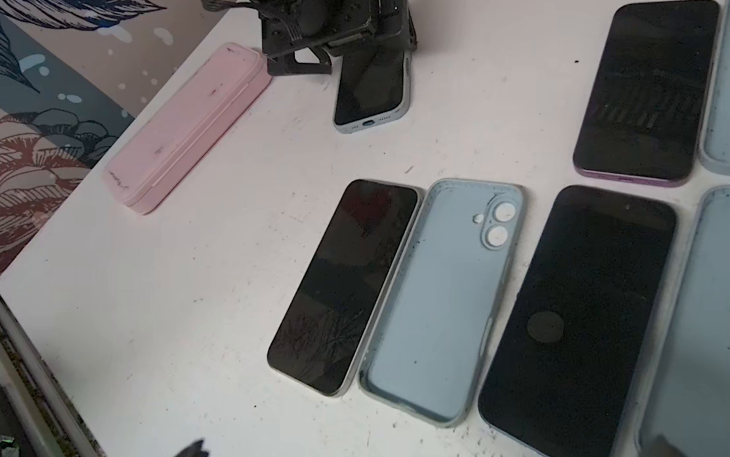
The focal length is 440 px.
The camera's distance to the spot at column 325, row 16 comes out to 345 mm.
The camera's distance to the spot at column 42, row 380 comes out to 460 mm.
The camera's distance to the pink box at column 190, row 126 comes out to 490 mm.
The camera's distance to the spot at column 692, row 435 comes out to 191 mm.
The camera's distance to the spot at column 71, row 368 comes out to 439 mm.
The camera's distance to the spot at column 639, row 389 comes out to 209 mm.
